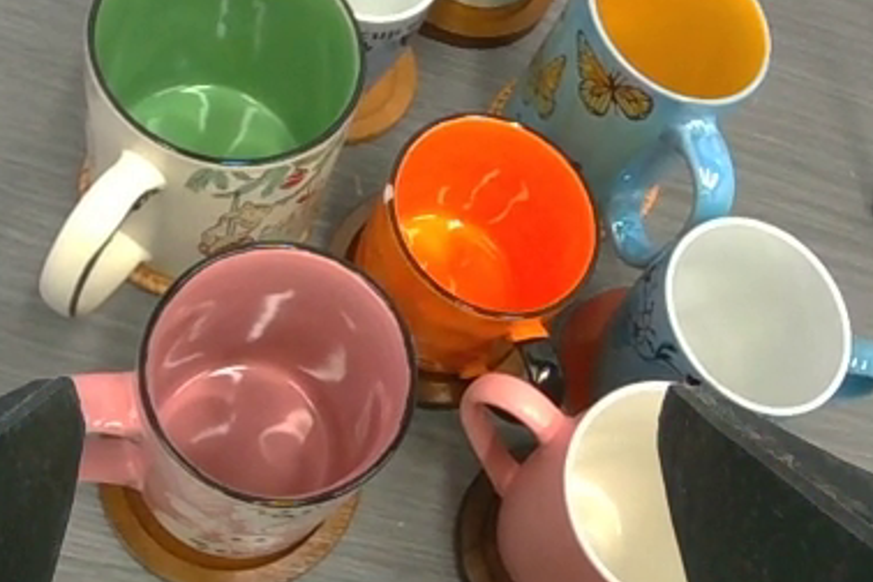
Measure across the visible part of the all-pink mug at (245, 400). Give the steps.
Actual span ≈ 8.4 cm
Edges: (157, 306), (342, 503)
Span in pixels = √((342 − 157)² + (503 − 306)²) = 270 px
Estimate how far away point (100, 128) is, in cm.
35.7
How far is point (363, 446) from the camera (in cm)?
34.5
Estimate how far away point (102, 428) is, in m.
0.298
